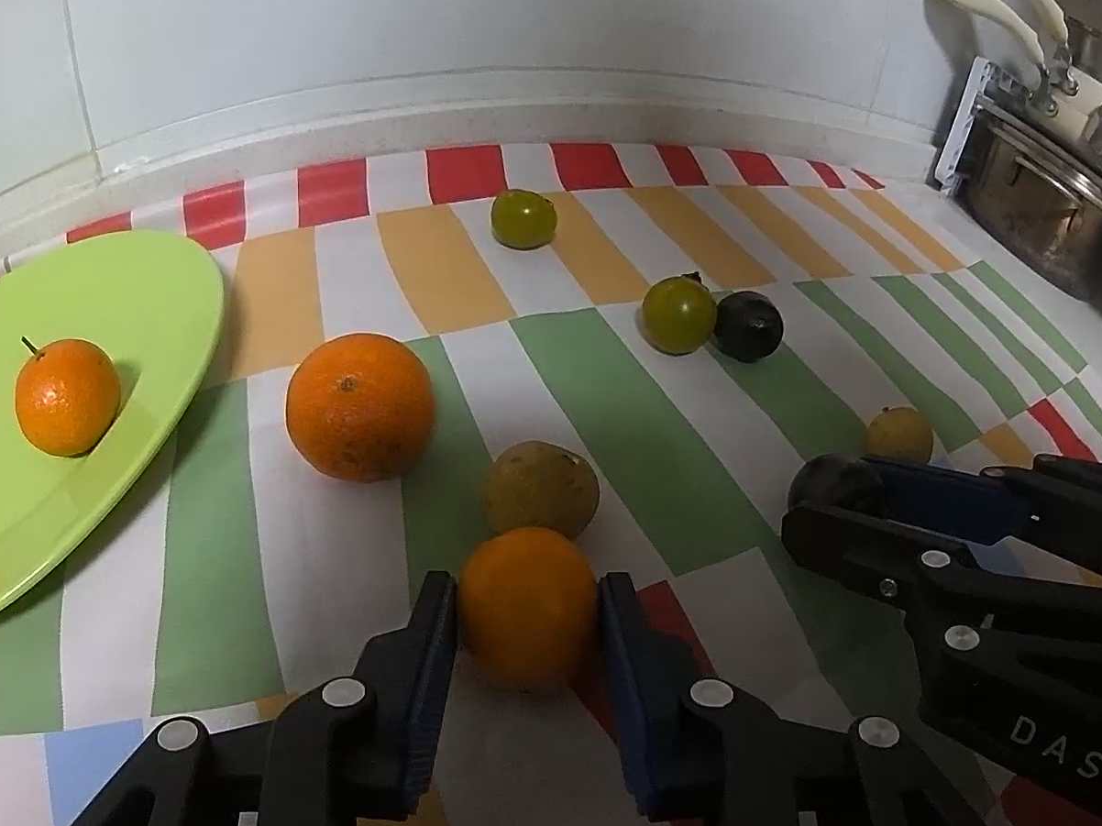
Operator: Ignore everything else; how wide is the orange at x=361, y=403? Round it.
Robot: Maybe 4 cm.
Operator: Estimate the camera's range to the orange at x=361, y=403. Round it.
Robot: About 14 cm.
